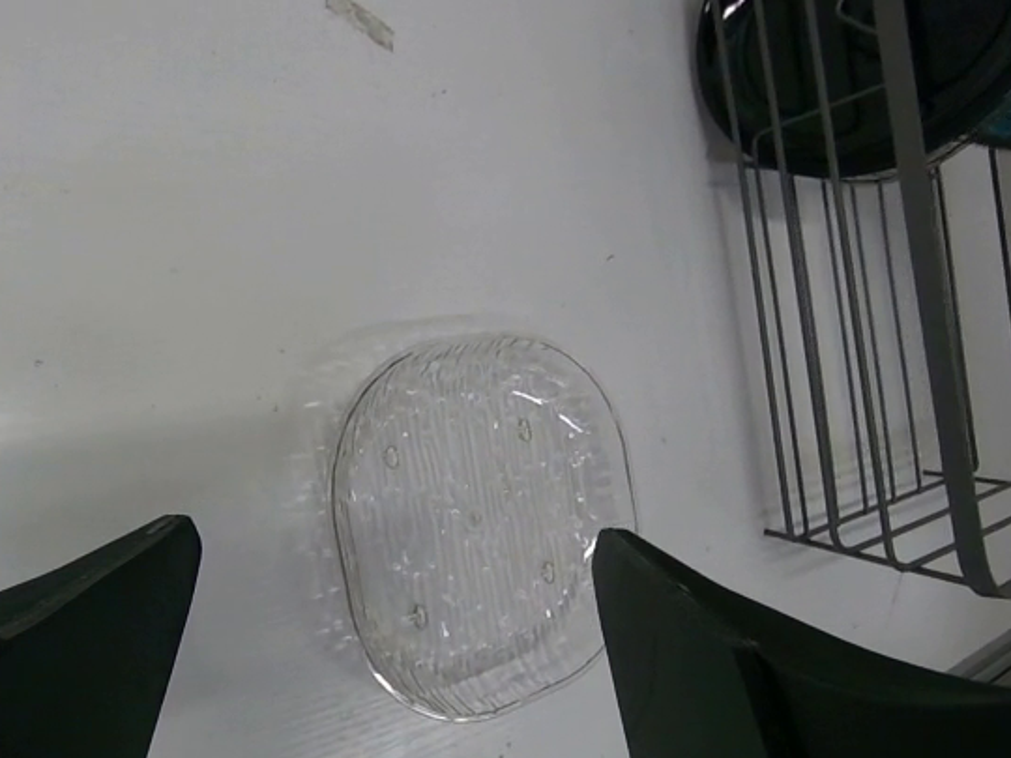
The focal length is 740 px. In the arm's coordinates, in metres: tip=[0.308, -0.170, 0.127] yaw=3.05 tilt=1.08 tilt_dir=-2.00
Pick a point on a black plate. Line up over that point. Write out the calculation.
Black plate: at (965, 38)
Spot straight below the gripper: (227, 534)
Offset right in the image ~ 0.274 m
Offset up in the image ~ 0.210 m
Image right, in the arm's axes = (cos(yaw), sin(yaw)) = (cos(3.05), sin(3.05)) = (-0.996, 0.091)
Image up, in the arm's axes = (-sin(yaw), cos(yaw)) = (-0.091, -0.996)
Move = offset right * image right + offset up * image up = 0.274 * (-0.996, 0.091) + 0.210 * (-0.091, -0.996) = (-0.292, -0.184) m
New position = tip + move = (0.308, -0.170) + (-0.292, -0.184) = (0.016, -0.354) m
Length of the move = sqrt((-0.292)**2 + (-0.184)**2) = 0.345 m
Already lined up (within 0.02 m)? 0.345 >= 0.02, so no
